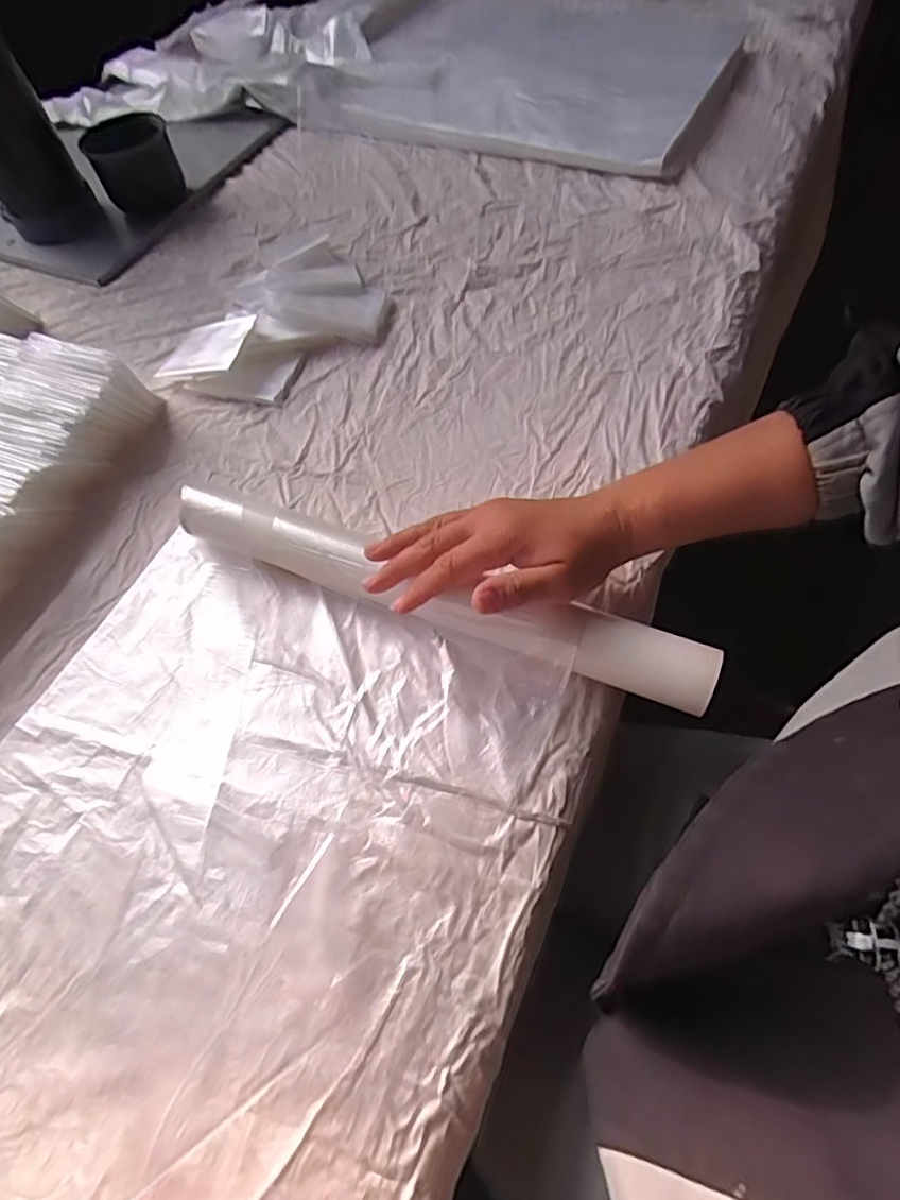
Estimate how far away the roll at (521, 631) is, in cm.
40.0
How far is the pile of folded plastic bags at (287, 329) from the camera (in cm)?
56.8
